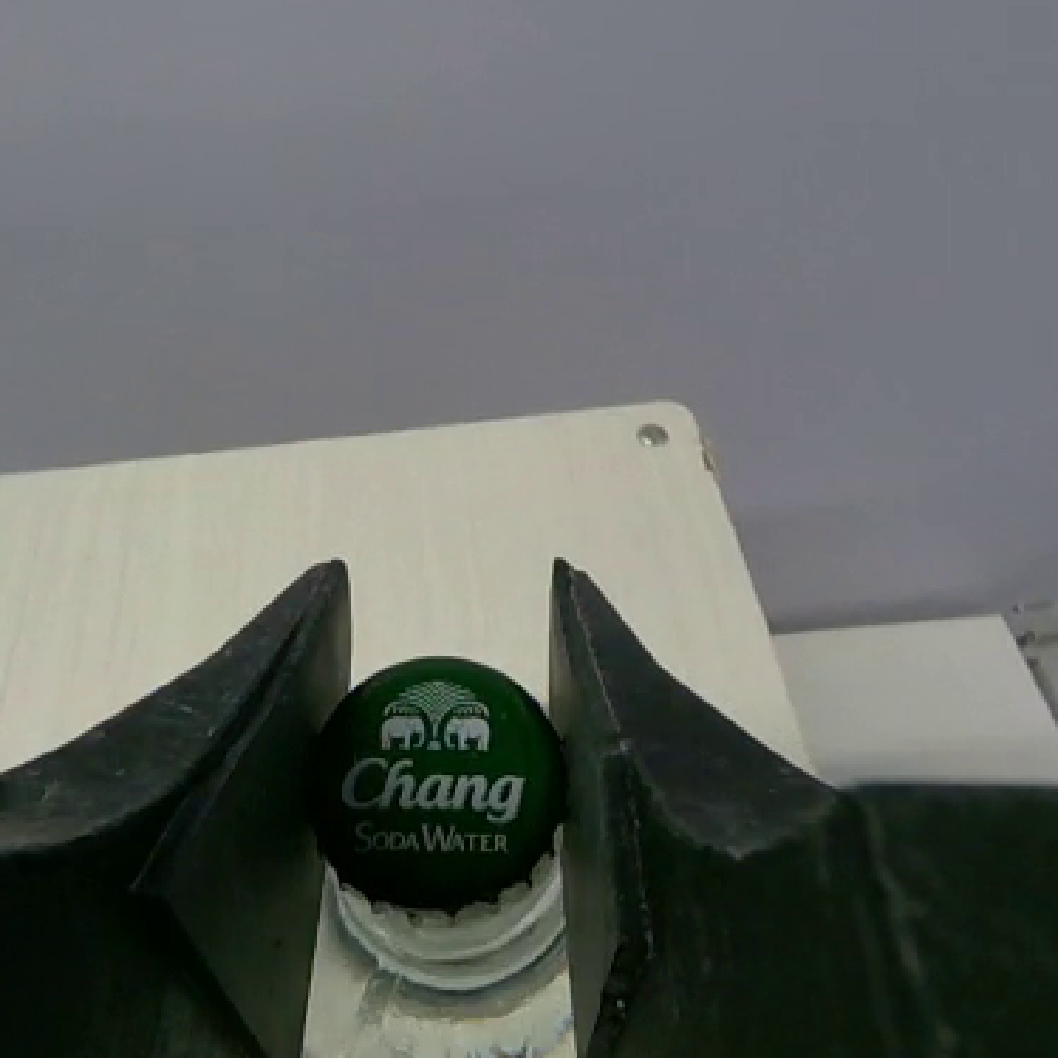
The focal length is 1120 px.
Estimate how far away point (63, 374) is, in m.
0.592
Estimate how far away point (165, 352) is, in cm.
58.8
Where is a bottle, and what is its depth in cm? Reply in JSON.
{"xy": [442, 994], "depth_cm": 14.3}
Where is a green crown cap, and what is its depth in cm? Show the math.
Position in the image: (437, 756)
Edges: (438, 657), (438, 909)
Span in the image = 909 − 657 = 252 px
Actual span ≈ 2.6 cm
Depth = focal length × actual span ÷ span in the image = 1120 × 2.6 ÷ 252 = 11.6 cm
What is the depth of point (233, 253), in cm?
54.7
